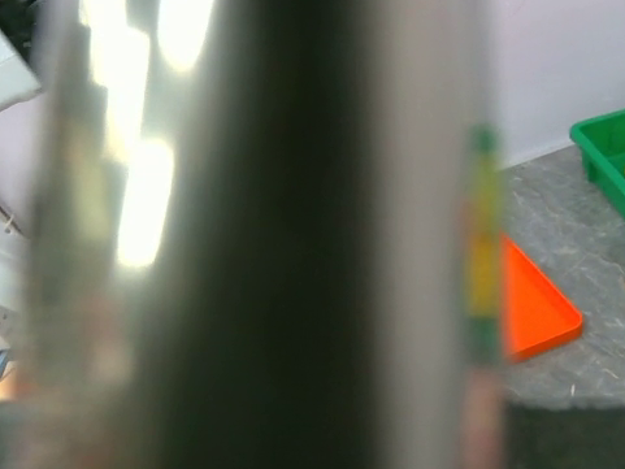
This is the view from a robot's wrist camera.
> When you look at this picture and think about how far things are from the camera, which would you say is nearer, the spot at x=581, y=33 or the spot at x=541, y=330?
1: the spot at x=581, y=33
2: the spot at x=541, y=330
2
> When you look at this picture and think about how far things are from the camera, which would you say is nearer, the spot at x=500, y=143 or the spot at x=600, y=252?
1: the spot at x=500, y=143
2: the spot at x=600, y=252
2
> When you look at this picture and think about how far things are from the camera, which would you say is nearer, the spot at x=473, y=61 or the spot at x=0, y=240?
1: the spot at x=0, y=240
2: the spot at x=473, y=61
1
> How far does the spot at x=516, y=290 lie from the point of view of this shot?
1: 0.357m
2: 0.223m
3: 0.573m
4: 0.919m
3
> how far the spot at x=516, y=290 from the spot at x=473, y=61
1: 0.333m
2: 1.596m
3: 0.729m
4: 3.491m
1
